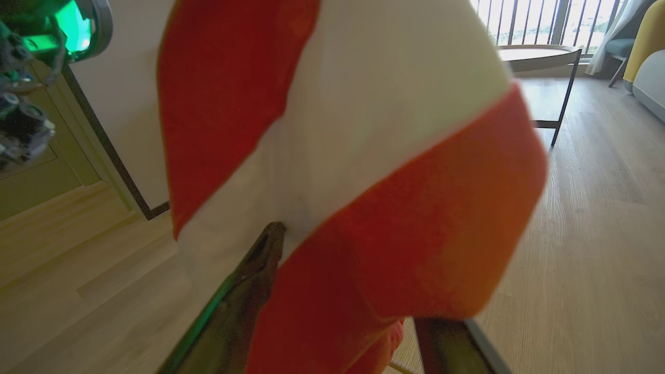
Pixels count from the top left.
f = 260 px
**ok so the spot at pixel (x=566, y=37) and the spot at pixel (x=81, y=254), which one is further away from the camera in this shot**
the spot at pixel (x=566, y=37)

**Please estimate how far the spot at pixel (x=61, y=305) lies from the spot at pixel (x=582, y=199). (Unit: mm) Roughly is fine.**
approx. 1882 mm

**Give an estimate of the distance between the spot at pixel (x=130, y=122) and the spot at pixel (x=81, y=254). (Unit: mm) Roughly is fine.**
approx. 625 mm

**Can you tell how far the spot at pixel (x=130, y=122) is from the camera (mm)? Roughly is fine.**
approx. 1208 mm

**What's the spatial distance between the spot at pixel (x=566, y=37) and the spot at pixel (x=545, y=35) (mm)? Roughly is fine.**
approx. 192 mm

